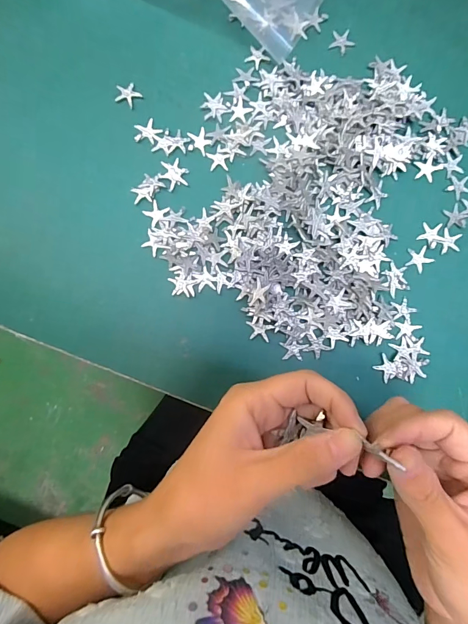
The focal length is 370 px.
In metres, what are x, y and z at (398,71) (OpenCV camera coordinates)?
(0.153, -0.225, 0.339)

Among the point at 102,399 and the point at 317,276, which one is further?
the point at 102,399

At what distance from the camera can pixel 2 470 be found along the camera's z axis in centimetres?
102.7

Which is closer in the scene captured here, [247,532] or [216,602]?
[216,602]

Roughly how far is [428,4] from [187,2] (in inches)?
9.04

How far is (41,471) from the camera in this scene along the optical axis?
1.028 meters

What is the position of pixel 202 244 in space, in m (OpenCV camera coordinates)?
(-0.028, -0.059, 0.323)

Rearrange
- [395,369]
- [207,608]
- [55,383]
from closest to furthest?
[207,608] < [395,369] < [55,383]

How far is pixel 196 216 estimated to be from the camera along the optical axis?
32.8cm

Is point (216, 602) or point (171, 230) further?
point (171, 230)

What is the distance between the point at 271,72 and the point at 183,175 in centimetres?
12.5

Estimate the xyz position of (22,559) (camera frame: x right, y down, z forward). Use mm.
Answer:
(-144, 168, 256)

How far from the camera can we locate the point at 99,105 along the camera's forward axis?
335 mm

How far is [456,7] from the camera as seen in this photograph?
347 mm

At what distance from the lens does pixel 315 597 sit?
21.3 centimetres

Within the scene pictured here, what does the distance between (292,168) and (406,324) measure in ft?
0.557

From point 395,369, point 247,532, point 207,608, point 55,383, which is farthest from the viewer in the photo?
point 55,383

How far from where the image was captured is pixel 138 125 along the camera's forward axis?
0.331 meters

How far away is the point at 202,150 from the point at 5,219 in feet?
0.610

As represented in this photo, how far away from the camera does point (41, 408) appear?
1.031 m

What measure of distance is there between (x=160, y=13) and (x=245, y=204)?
206 millimetres

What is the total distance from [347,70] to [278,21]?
0.259 ft

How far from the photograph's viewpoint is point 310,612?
0.198m
